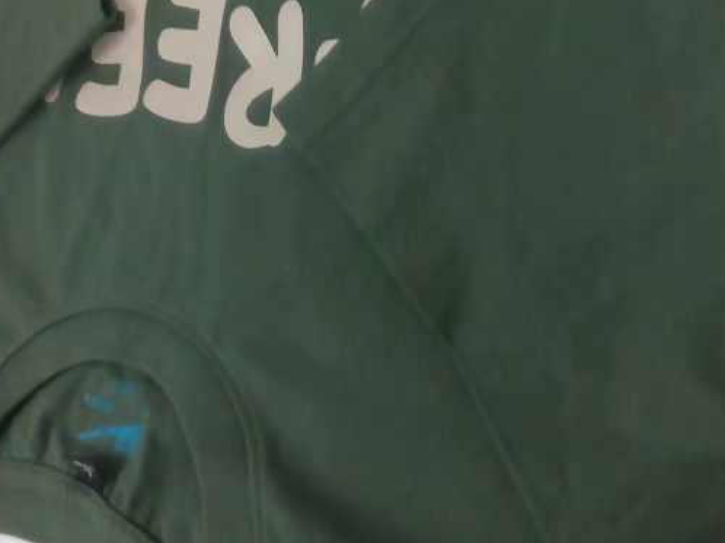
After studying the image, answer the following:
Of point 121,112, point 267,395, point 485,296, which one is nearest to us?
point 485,296

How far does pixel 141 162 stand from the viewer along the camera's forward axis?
34.4 cm

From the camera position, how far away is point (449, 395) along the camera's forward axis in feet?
0.850

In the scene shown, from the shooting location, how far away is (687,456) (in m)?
0.214

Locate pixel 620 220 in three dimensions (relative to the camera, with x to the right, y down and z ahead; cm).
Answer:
(6.9, -1.4, 23.7)

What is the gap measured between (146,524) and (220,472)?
0.124ft

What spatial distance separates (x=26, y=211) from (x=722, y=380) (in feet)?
0.935

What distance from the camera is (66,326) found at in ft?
1.147

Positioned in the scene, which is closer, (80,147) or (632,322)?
(632,322)

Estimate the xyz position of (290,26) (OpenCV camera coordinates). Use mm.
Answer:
(-26, -87, 312)

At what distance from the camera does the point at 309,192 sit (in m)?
0.298

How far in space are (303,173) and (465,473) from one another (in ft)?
0.372

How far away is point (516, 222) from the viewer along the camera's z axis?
25.5cm

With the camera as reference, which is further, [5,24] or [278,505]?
[5,24]

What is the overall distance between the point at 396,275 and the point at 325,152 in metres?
0.052

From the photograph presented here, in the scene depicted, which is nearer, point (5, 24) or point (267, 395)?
point (267, 395)

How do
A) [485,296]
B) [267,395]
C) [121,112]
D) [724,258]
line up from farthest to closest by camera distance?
[121,112]
[267,395]
[485,296]
[724,258]

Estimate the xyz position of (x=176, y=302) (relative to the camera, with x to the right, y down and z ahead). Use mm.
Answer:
(-68, 11, 321)

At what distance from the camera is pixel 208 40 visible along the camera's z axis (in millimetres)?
333

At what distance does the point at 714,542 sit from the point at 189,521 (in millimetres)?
168

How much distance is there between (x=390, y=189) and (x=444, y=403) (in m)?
0.069

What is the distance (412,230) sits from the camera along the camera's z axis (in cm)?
27.3

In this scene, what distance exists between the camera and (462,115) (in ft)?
0.883
